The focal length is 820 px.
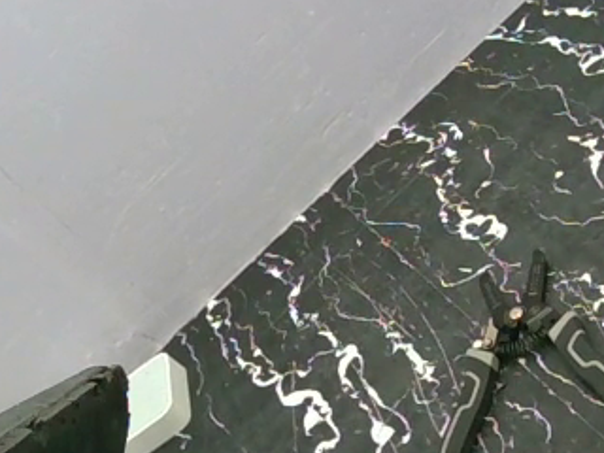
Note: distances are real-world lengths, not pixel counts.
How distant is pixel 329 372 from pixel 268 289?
12.7 centimetres

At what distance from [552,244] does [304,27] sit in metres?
0.275

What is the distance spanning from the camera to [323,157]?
0.703m

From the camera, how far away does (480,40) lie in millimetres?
713

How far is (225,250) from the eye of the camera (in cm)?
70.0

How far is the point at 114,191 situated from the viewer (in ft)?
2.133

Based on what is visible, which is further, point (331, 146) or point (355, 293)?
point (331, 146)

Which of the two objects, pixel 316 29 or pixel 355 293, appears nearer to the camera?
pixel 355 293

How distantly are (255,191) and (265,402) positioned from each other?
0.193 m

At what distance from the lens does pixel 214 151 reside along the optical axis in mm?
667

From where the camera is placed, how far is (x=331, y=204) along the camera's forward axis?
27.06 inches

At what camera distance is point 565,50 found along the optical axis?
0.626 m

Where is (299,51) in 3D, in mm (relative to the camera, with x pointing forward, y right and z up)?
(663, 0, 137)

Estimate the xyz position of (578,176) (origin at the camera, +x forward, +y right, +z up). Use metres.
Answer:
(0.528, 0.183, 0.033)

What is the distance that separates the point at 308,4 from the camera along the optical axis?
65.3 cm

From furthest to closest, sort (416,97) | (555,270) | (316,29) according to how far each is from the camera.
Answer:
(416,97) → (316,29) → (555,270)

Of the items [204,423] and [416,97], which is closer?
[204,423]

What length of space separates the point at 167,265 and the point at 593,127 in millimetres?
353

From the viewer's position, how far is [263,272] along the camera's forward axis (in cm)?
68.4

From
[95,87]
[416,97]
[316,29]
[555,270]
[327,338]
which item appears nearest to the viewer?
[555,270]

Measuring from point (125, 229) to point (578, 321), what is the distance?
0.371 meters

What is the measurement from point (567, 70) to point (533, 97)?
0.105ft

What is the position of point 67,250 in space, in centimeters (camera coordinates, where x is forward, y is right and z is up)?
(65.4, -18.0, -2.0)
